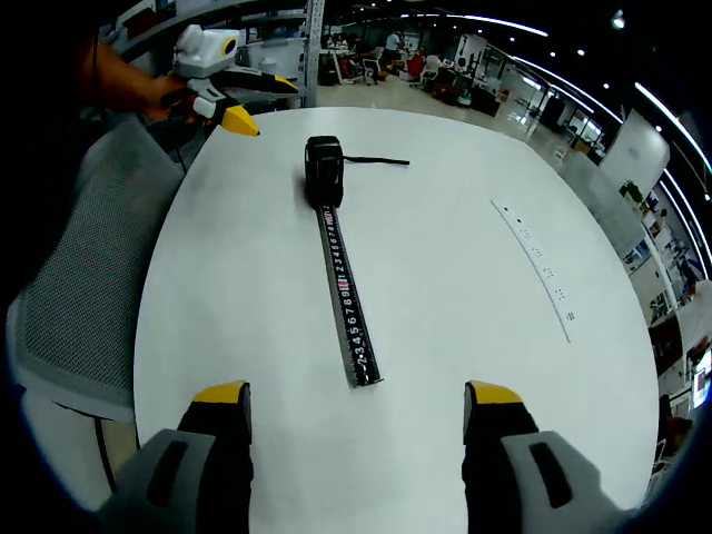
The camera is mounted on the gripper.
Operator: Which sits further from the lens, pixel (259, 346) or the white power strip at (540, 268)?
Robot: the white power strip at (540, 268)
Operator: Which sits further from the lens, the black tape measure at (324, 167) or pixel (415, 324)?
Robot: the black tape measure at (324, 167)
Operator: Which sits further from the lens, pixel (308, 150) or pixel (346, 415)?
Robot: pixel (308, 150)
Operator: depth from camera for pixel (180, 376)
Measure in m.
Robot: 0.163 meters
Operator: How far does the white power strip at (540, 268) sit from the black tape measure at (324, 167), in m?
Robot: 0.352 meters
Operator: Range to pixel (357, 384), in m?
Robot: 0.179 meters
